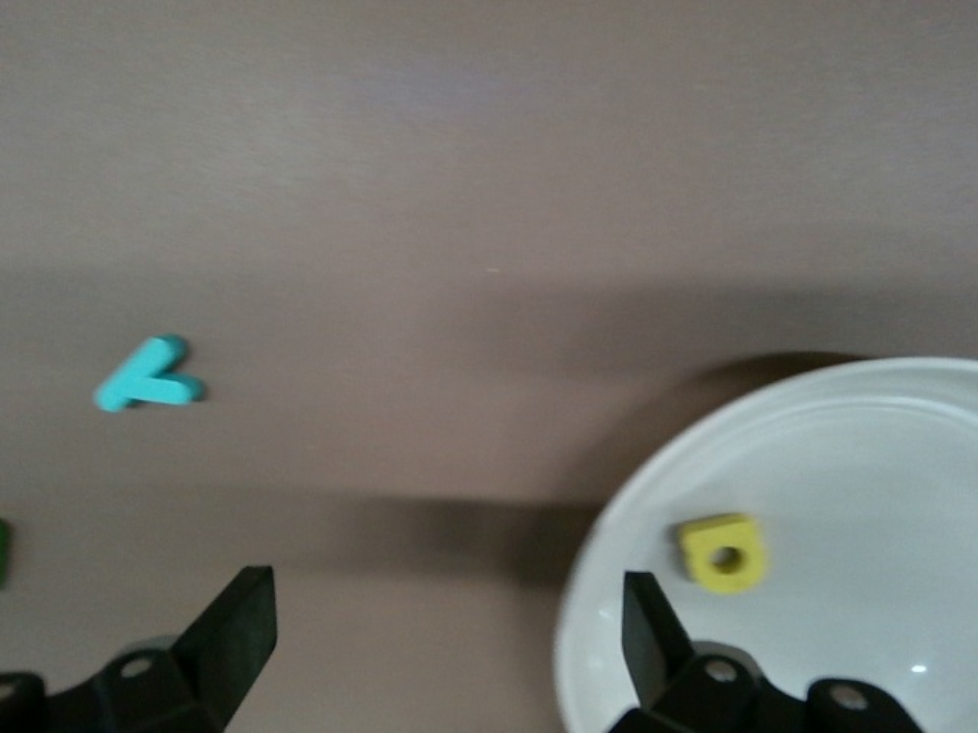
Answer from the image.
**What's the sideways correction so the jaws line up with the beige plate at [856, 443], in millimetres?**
Roughly 128 mm right for the beige plate at [856, 443].

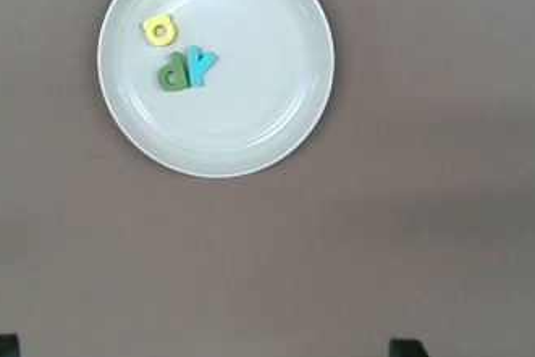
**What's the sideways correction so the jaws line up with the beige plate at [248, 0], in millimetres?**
Roughly 12 mm right for the beige plate at [248, 0].

